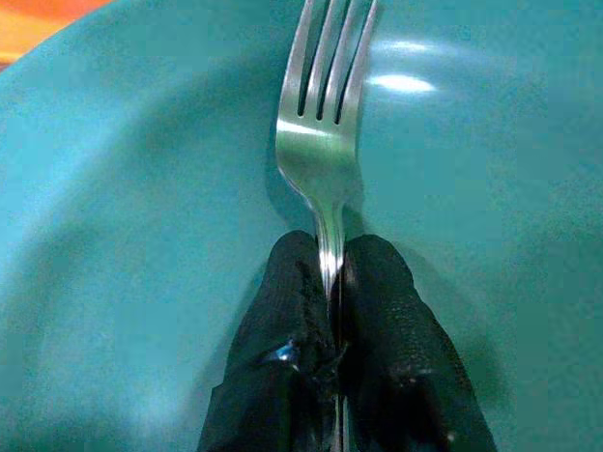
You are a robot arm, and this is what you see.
A string stretched from the slim polished steel fork near [325, 139] to the spot at pixel [271, 44] would measure 2.9 cm.
Measured from the camera, the spot at pixel [28, 246] is 9.3 cm away.
The camera sees the spot at pixel [475, 102] at a depth of 10.7 cm.
The slim polished steel fork near [325, 139] lies at roughly 10.6 cm from the camera.
The camera is separated from the spot at pixel [271, 44] by 10.5 cm.
Of the spot at pixel [373, 402] and the spot at pixel [297, 101], the one in front from the camera's view is the spot at pixel [373, 402].
